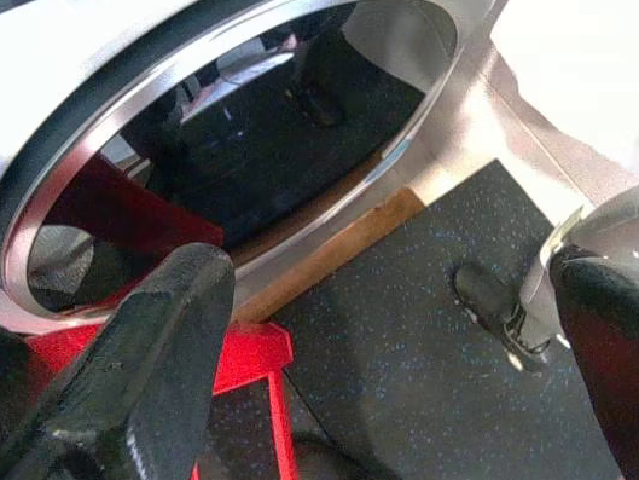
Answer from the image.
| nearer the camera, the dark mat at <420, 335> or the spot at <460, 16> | The spot at <460, 16>. |
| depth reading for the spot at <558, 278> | 0.099 m. |
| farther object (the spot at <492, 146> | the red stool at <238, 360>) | The spot at <492, 146>. |
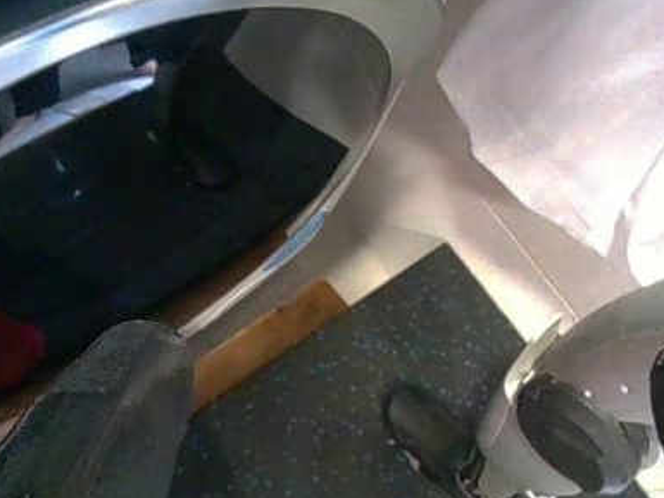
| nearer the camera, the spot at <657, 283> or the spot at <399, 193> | The spot at <657, 283>. |
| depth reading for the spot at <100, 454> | 0.067 m. |
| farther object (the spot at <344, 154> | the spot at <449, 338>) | The spot at <449, 338>. |
